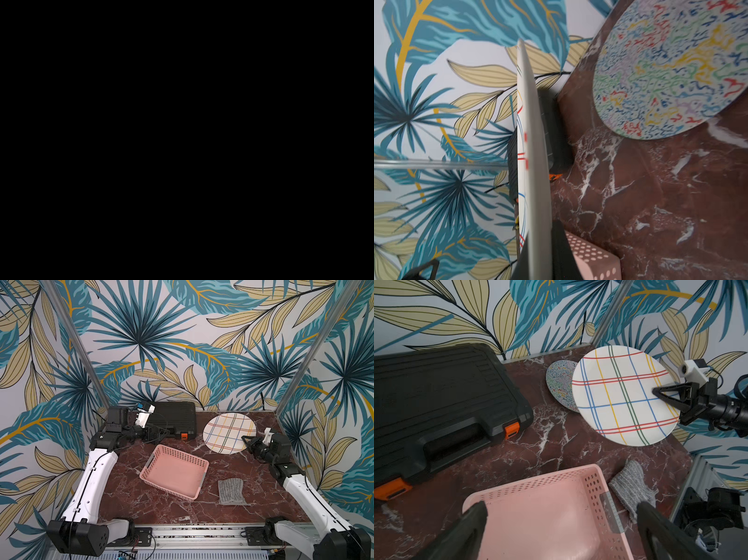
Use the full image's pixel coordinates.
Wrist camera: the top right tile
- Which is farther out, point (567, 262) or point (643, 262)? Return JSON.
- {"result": "point (643, 262)"}
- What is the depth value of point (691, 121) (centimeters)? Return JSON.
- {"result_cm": 23.0}
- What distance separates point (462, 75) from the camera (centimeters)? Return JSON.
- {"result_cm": 44.4}
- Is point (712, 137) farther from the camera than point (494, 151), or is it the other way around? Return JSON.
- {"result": "point (494, 151)"}
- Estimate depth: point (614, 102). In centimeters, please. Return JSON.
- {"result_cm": 34.2}
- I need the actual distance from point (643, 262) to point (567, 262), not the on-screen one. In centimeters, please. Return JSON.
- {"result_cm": 28.1}
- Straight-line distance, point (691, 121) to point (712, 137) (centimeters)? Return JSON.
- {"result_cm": 2.8}
